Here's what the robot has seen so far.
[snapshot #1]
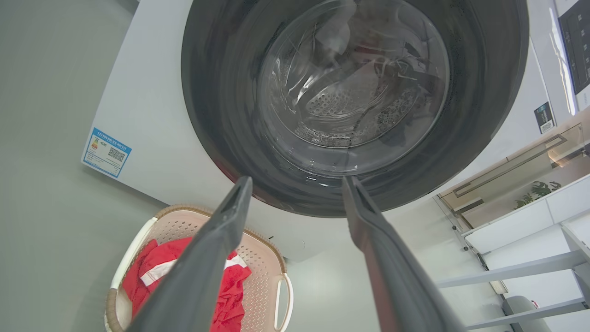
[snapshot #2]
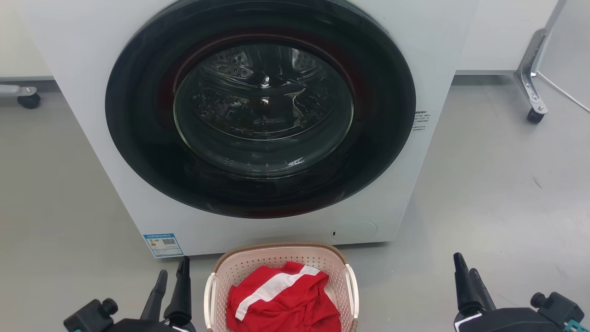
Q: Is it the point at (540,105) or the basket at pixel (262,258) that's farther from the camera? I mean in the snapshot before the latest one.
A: the basket at pixel (262,258)
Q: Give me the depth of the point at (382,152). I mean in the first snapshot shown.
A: approximately 436 mm
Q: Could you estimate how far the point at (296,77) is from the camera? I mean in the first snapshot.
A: approximately 351 mm
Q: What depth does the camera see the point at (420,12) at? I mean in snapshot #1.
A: approximately 264 mm
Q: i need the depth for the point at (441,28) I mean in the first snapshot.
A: approximately 271 mm
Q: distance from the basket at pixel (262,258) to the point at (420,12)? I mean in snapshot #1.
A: approximately 519 mm
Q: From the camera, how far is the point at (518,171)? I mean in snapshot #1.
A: approximately 3849 mm
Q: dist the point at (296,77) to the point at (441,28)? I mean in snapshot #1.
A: approximately 199 mm
